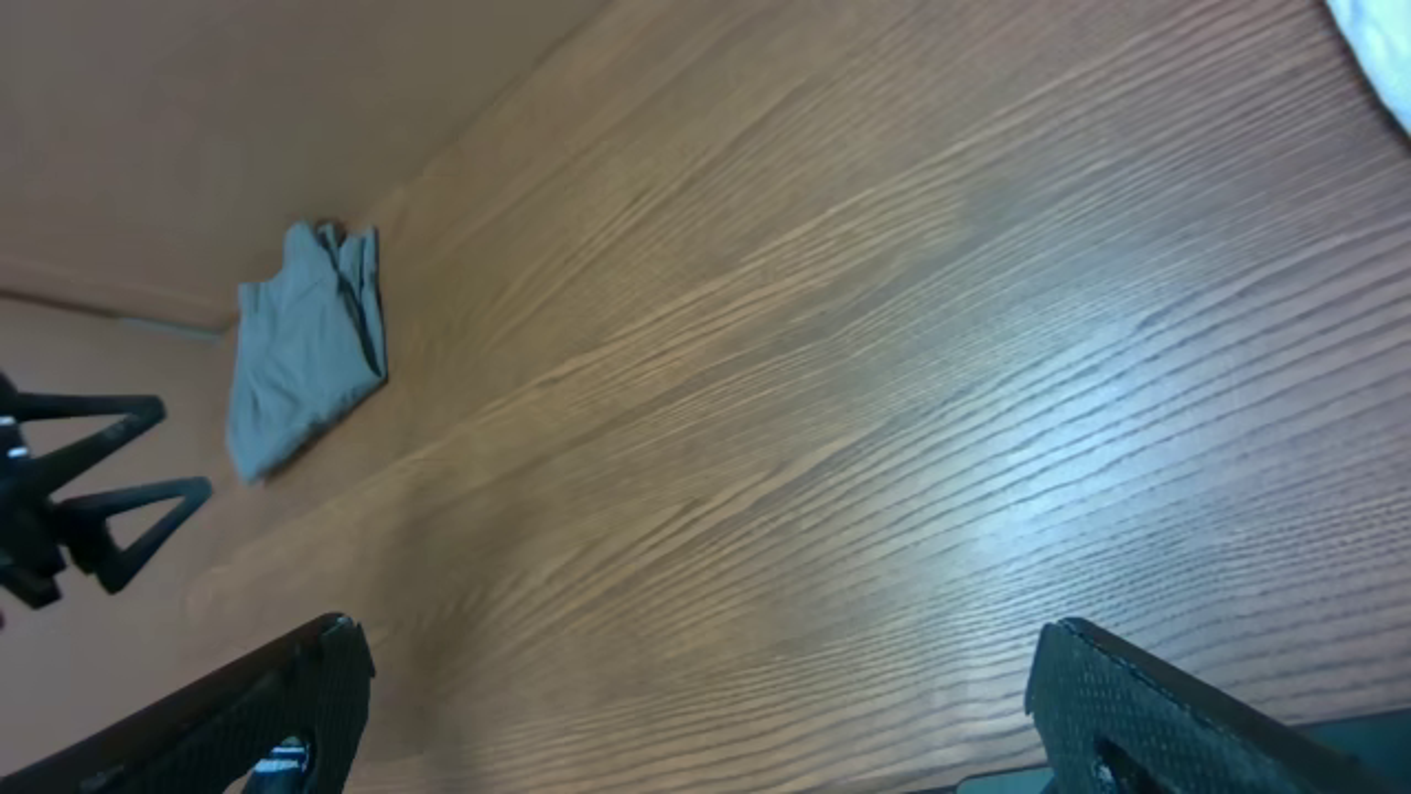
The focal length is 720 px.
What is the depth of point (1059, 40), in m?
0.446
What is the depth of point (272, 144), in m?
0.795
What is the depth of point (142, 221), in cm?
85.2
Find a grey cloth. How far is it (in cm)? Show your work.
Location: (311, 356)
Edges: (303, 444), (322, 225)
Size in the image = √((322 - 303)² + (444 - 225)²) = 220 px
Actual size ≈ 27.8 cm
Depth = focal length · actual size / size in the image = 720 · 27.8 / 220 = 91.0 cm
